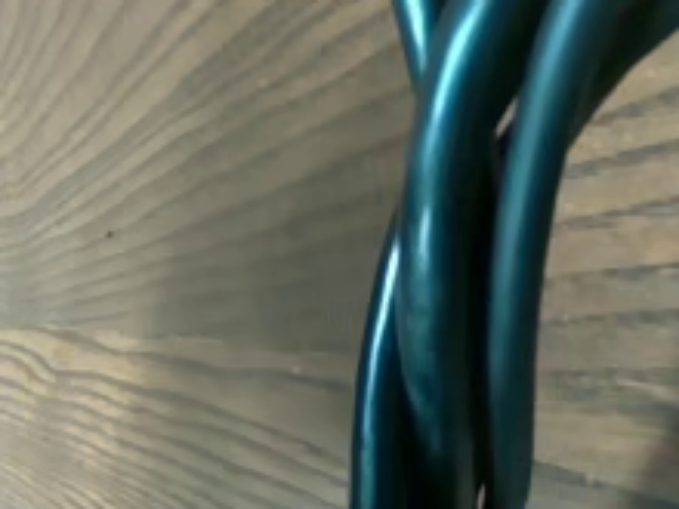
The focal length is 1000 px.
### So how far away from us is point (344, 69) in this picture?
0.180 m

### Is point (569, 192) located more distant from the camera compared to point (137, 205)?
no

### Which one is more in the foreground, point (350, 291) or point (69, 285)?
point (350, 291)

### What's the spatial distance between point (69, 285) and point (137, 205)?
0.064 m

### what depth is point (362, 198) at
0.180 m

